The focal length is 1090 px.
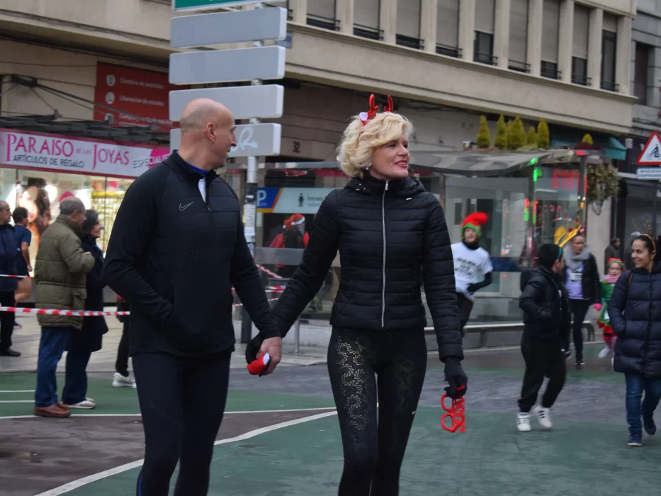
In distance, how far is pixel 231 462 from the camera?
7.31 metres

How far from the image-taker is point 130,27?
20.4 metres

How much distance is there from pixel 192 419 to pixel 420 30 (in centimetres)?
2319

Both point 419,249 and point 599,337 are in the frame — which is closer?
point 419,249

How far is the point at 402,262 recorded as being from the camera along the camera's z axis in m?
4.66

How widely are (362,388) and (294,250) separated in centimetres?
1183

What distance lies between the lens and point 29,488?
20.6 feet

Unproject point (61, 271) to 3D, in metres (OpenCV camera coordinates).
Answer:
(-2.25, 0.20, 9.16)

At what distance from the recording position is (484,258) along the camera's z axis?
1257cm

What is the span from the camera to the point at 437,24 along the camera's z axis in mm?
27289

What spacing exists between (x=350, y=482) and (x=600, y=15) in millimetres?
29160

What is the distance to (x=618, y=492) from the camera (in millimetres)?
6807

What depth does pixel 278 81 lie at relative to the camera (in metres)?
24.0

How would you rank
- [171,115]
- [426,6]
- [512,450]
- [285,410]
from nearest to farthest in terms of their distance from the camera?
[512,450] < [285,410] < [171,115] < [426,6]

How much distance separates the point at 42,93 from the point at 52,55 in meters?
0.73

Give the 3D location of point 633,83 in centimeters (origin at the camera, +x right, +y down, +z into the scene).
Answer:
(932, -505, 3360)

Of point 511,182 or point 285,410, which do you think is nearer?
point 285,410

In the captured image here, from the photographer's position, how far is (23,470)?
6.78 meters

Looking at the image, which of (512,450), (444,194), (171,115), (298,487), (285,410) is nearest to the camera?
(298,487)

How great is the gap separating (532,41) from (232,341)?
26.6 metres

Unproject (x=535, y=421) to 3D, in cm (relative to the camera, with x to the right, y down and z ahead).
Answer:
(181, 153, 962)

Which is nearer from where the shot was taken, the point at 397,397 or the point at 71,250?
the point at 397,397

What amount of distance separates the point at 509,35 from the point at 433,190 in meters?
13.2
